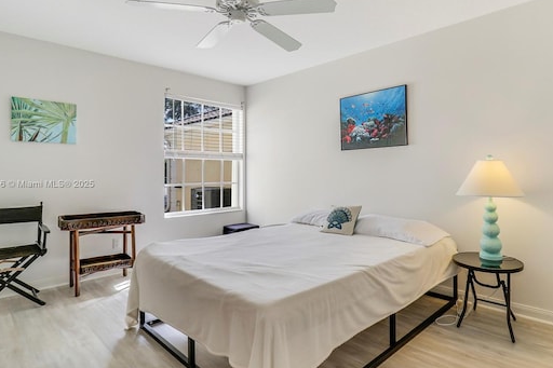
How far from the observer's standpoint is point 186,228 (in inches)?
189

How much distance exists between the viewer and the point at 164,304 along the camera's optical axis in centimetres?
224

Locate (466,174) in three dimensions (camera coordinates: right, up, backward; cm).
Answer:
(176, 9, -299)

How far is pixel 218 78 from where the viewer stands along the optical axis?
16.2ft

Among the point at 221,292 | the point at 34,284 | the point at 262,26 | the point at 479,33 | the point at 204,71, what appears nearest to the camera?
the point at 221,292

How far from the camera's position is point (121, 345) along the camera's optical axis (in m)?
2.44

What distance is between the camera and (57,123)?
3771 millimetres

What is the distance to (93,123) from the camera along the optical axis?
4.01m

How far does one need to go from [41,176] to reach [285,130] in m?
2.88

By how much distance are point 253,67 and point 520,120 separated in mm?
3056

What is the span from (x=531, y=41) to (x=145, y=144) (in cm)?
421

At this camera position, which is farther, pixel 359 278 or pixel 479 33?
pixel 479 33

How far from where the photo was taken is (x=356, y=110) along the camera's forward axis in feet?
12.5

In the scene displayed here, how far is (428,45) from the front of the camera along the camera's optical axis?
3.21 m

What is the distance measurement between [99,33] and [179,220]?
2412 millimetres

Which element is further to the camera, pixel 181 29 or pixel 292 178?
pixel 292 178

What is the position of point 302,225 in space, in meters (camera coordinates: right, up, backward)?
(0.30, -0.46, -3.74)

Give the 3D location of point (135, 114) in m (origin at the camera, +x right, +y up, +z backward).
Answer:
(-1.74, 0.86, -4.31)

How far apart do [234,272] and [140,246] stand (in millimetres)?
2825

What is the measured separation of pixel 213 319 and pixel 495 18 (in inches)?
127

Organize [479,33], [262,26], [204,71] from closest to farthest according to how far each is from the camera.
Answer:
1. [262,26]
2. [479,33]
3. [204,71]

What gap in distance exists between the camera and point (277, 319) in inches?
60.7

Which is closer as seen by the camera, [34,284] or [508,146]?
[508,146]
